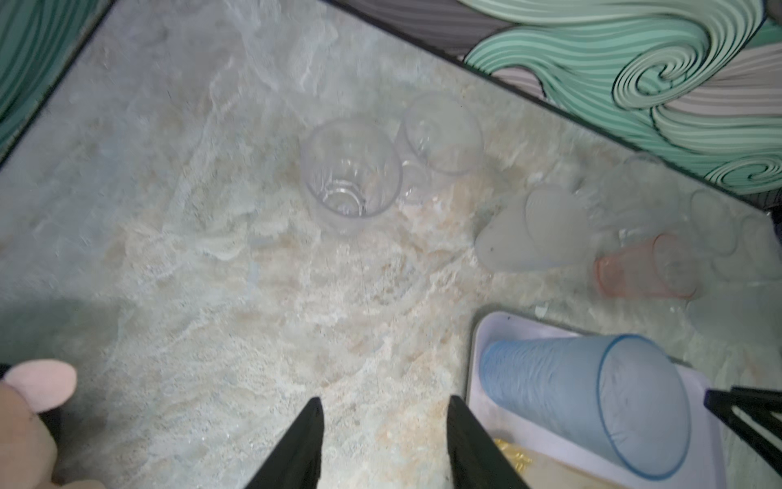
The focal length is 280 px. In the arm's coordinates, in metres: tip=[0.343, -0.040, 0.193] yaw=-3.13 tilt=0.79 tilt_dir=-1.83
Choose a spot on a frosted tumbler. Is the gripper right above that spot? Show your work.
Frosted tumbler: pixel (598, 389)
Spot straight below the gripper: (333, 363)
Gap right in the picture ≈ 0.156 m
Gap up in the picture ≈ -0.010 m
Picture right, in the arm's axes = (cos(yaw), sin(yaw)) = (cos(-3.13), sin(-3.13)) = (-1.000, -0.012)
Picture up, in the arm's axes = (-sin(yaw), cos(yaw)) = (0.012, -1.000)
Move = gap right × picture right + gap up × picture up = 0.156 × (-1.000, -0.012) + (-0.010) × (0.012, -1.000) = (-0.156, 0.008) m
Target = tip + move = (0.343, -0.040) + (-0.156, 0.008) = (0.187, -0.032) m
Length of the move = √((-0.156)² + 0.008²) = 0.156 m
Lined up (within 0.02 m)? 0.156 ≥ 0.02, so no
